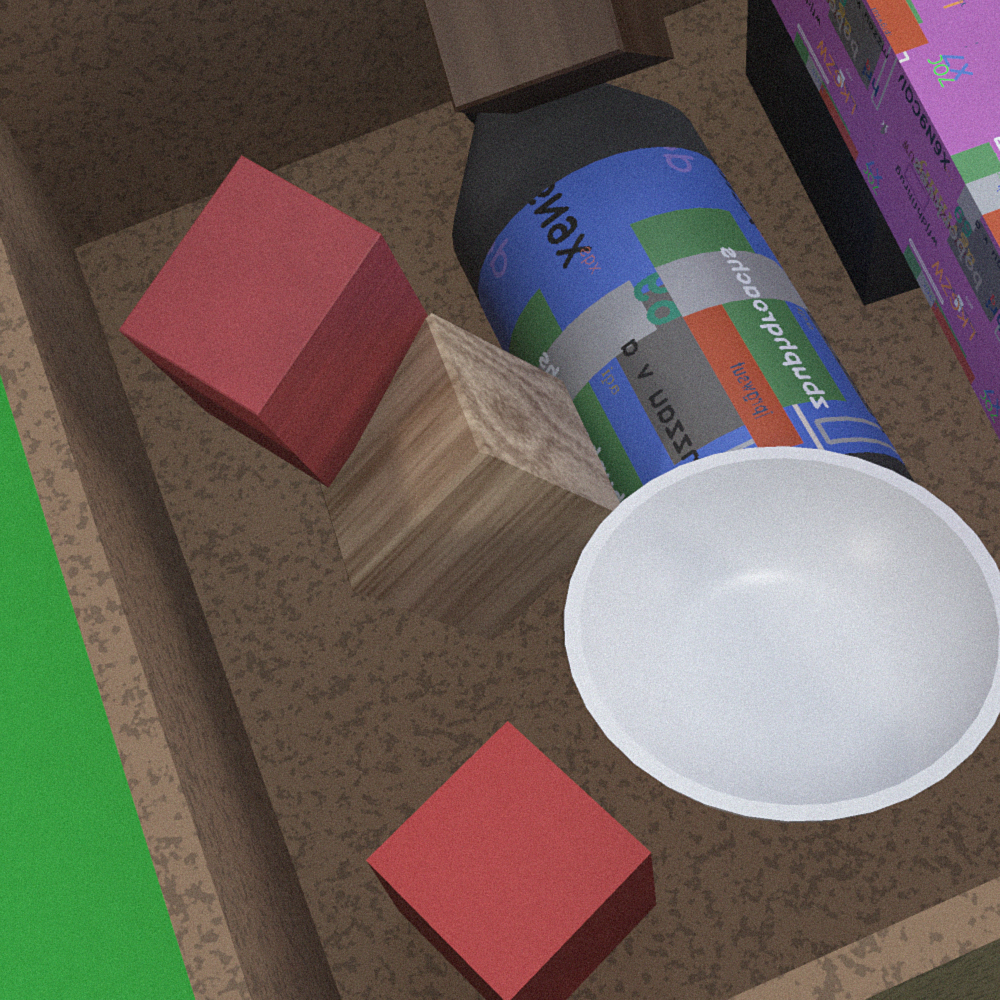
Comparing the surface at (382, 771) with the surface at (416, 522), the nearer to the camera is the surface at (416, 522).
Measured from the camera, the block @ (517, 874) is 34.0 centimetres away.
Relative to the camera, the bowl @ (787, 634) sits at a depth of 32.9 centimetres.
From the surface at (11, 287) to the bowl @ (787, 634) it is 16.6 centimetres.
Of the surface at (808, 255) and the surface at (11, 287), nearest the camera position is the surface at (11, 287).
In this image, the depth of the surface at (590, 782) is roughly 39.0 centimetres.
